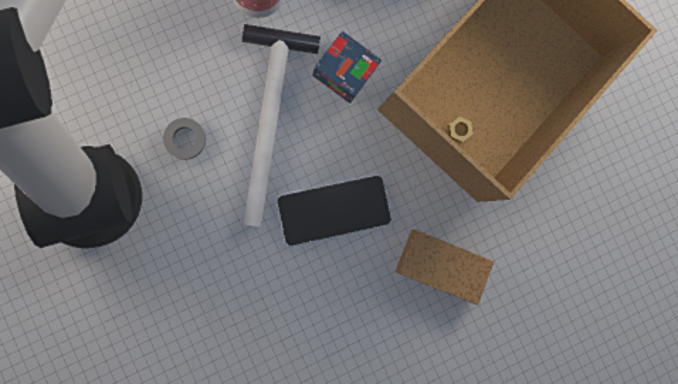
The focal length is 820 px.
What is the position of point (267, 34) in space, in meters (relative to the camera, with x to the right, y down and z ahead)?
(-0.102, -0.224, 1.158)

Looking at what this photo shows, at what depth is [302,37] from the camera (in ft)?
3.815

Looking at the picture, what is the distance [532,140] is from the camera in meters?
1.168

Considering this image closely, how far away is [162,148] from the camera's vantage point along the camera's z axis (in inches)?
45.96

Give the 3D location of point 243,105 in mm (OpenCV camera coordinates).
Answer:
(-137, -125, 1179)

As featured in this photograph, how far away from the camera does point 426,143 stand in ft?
3.720

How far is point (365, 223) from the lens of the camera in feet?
3.868

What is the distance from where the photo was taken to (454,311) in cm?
119.4

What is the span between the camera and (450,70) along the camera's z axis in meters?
1.202

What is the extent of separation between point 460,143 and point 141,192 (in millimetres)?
460

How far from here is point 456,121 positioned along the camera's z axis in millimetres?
1183
